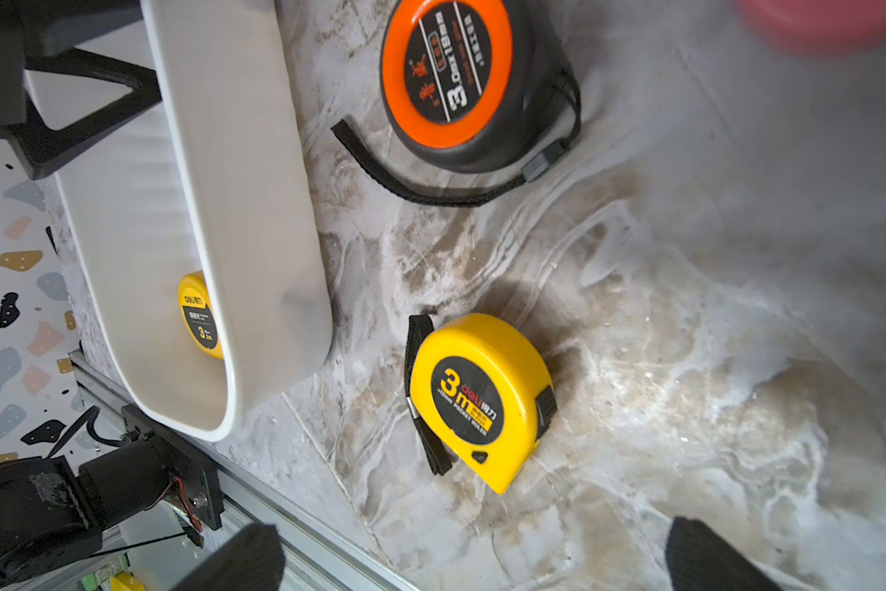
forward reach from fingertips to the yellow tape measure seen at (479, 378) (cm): 6
